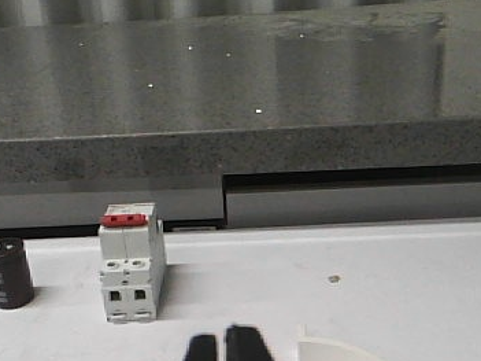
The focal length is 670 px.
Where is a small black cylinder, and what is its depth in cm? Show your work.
Pixel: (6, 261)
Opposite edges: (0, 239), (15, 307)
Apparent size = sqrt((15 - 0)^2 + (307 - 239)^2) = 70 px
Physical size ≈ 5.2 cm
Distance = focal length * physical size / apparent size = 670 * 5.2 / 70 = 49.8 cm
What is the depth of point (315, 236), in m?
0.576
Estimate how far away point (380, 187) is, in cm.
58.2
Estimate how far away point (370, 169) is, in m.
0.579
